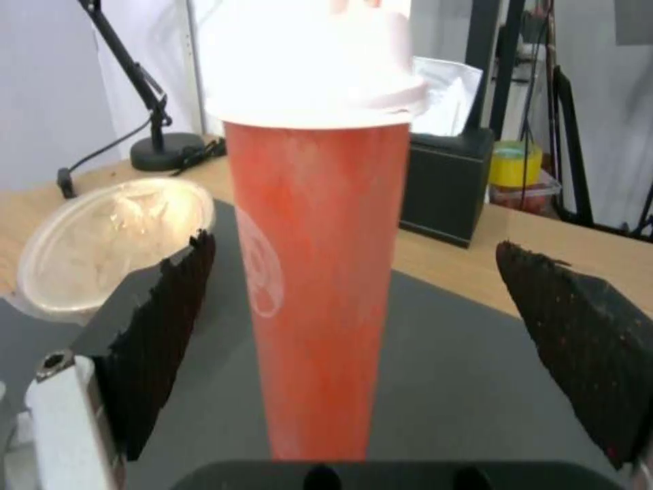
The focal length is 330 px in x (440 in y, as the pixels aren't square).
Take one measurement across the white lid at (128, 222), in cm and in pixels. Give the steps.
Real span ≈ 18.1 cm
Opposite edges: (24, 296), (188, 181)
Span in the image = sqrt((188 - 24)^2 + (296 - 181)^2) = 200 px
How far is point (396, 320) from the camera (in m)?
0.32
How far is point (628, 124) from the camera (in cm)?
195.3
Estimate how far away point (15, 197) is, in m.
0.54
